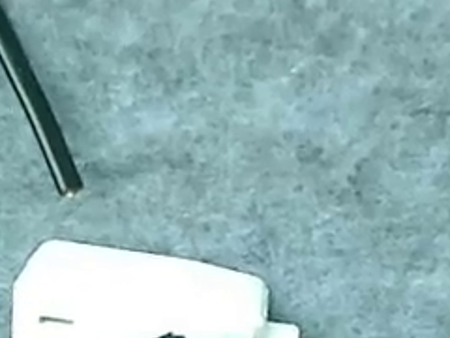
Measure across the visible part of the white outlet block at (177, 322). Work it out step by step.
Real size ≈ 5.0 cm
Endpoints: (12, 322), (267, 322)
Size in pixels = 267 - 12 = 255 px
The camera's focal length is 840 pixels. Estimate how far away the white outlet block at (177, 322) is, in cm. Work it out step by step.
Distance from the camera = focal length × real size / size in pixels = 840 × 5.0 / 255 = 16.5 cm
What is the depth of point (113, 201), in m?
0.173
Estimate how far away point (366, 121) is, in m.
0.163
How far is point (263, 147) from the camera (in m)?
0.166
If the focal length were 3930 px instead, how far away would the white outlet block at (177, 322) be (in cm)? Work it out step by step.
Distance from the camera = focal length × real size / size in pixels = 3930 × 5.0 / 255 = 77.1 cm
